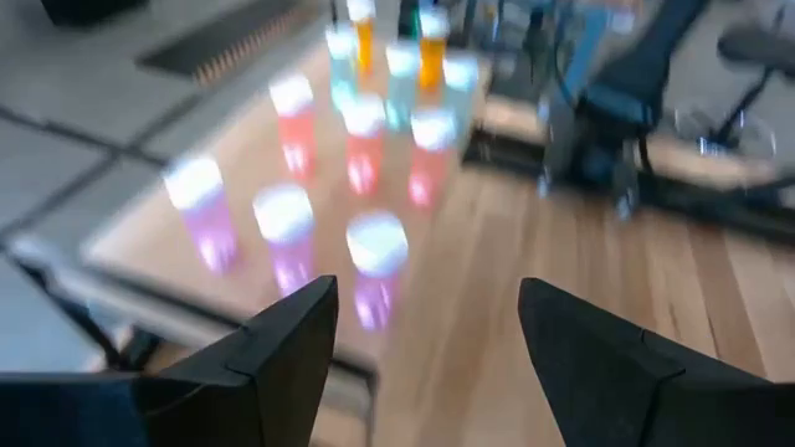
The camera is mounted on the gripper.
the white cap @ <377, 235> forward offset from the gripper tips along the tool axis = 0.08m
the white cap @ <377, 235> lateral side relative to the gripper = left
